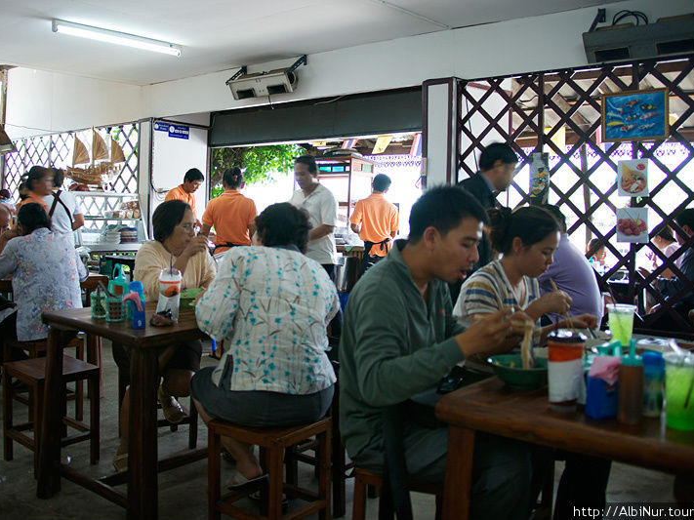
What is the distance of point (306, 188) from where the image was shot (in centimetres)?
480

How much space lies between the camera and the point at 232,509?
2.04 meters

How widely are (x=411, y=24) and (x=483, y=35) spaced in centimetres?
60

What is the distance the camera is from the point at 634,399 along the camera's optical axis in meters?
1.22

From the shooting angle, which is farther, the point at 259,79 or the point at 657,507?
the point at 259,79

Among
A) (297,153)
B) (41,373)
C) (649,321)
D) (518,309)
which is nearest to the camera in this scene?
(518,309)

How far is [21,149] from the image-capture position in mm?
11272

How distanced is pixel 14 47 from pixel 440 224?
6.42 meters

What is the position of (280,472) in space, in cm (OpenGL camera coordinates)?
(-21, -68, -196)

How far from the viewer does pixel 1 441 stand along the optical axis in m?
3.07

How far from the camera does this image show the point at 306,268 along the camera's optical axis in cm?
209

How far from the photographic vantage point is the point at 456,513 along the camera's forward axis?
141cm

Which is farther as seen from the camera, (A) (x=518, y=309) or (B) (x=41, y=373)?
(B) (x=41, y=373)

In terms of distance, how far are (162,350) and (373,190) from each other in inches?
167

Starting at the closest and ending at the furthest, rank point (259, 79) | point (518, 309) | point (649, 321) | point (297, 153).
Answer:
1. point (518, 309)
2. point (649, 321)
3. point (259, 79)
4. point (297, 153)

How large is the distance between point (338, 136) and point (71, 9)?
276cm

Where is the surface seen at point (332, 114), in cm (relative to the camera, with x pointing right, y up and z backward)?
(-16, 159, -668)

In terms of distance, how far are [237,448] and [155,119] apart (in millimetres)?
6348

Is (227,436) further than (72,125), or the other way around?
(72,125)

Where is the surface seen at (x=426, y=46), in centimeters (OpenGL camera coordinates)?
(68, 183, -520)

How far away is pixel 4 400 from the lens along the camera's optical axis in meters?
2.89

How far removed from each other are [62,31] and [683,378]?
5.95 metres

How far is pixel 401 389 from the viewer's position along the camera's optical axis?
142 cm
